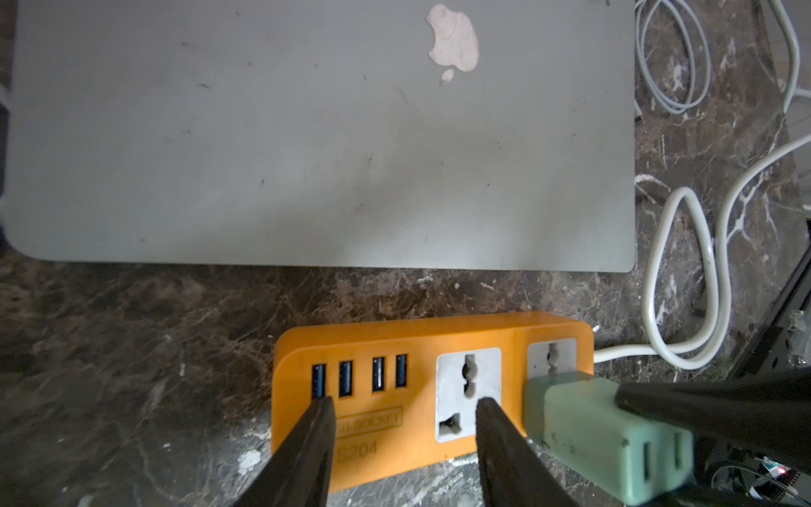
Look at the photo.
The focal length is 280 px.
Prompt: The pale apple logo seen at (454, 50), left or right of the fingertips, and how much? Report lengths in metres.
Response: 0.027 metres to the right

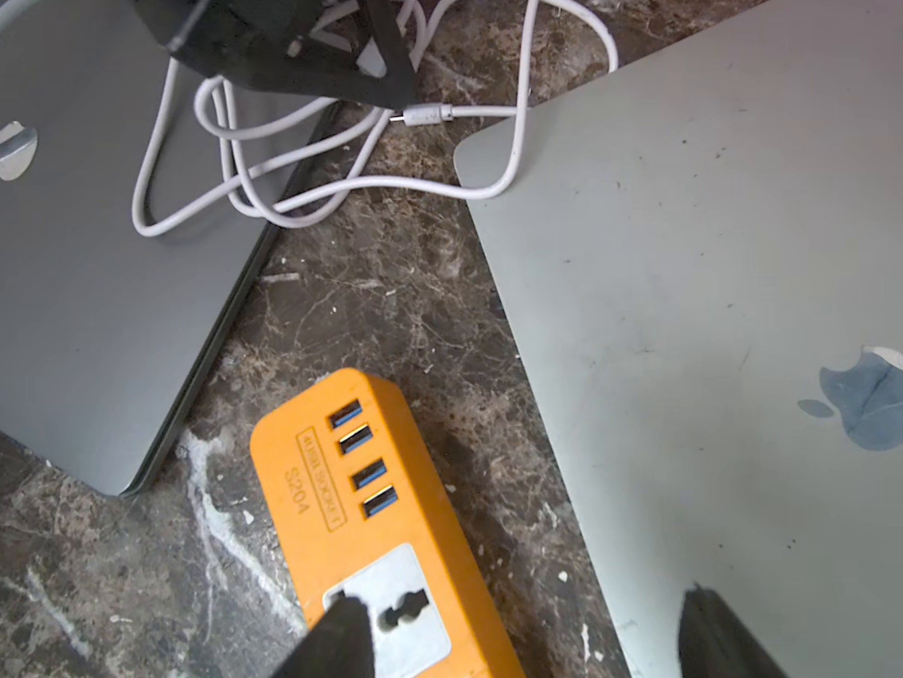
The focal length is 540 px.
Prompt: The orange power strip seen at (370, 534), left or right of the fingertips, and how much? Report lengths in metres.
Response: 0.052 metres to the left

